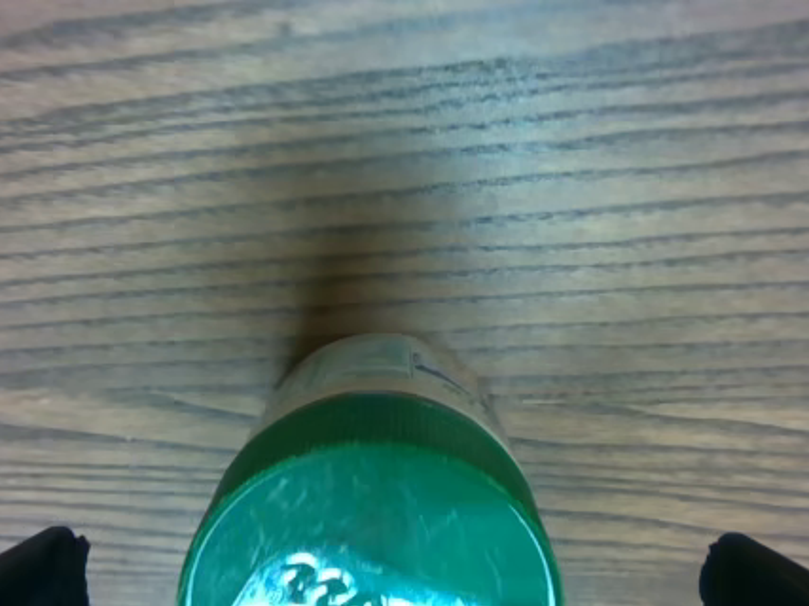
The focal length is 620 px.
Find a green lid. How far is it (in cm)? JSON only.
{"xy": [368, 574], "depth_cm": 9.8}
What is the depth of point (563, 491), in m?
0.190
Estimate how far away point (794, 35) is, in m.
0.164
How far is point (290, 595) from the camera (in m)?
0.098
